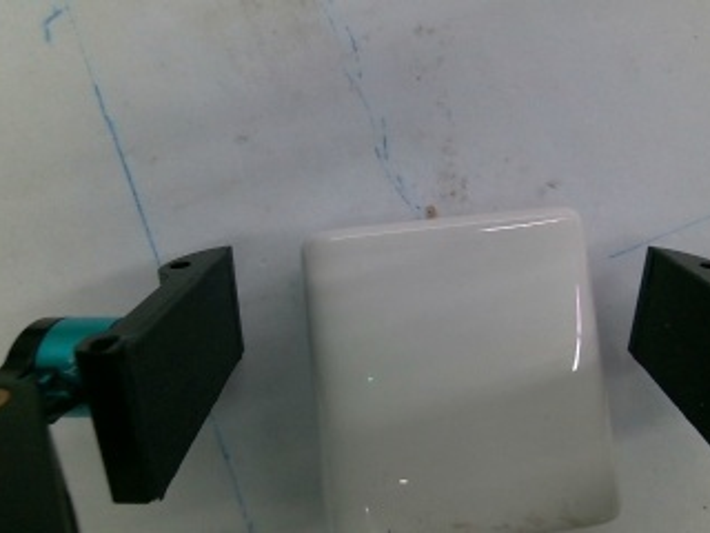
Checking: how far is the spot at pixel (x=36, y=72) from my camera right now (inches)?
4.4in
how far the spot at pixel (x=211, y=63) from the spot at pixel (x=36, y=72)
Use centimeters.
3.9cm
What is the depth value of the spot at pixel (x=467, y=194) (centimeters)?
10.2cm
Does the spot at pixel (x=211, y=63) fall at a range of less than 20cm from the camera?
yes
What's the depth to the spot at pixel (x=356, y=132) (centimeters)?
10.5cm
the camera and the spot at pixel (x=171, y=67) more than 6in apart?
no
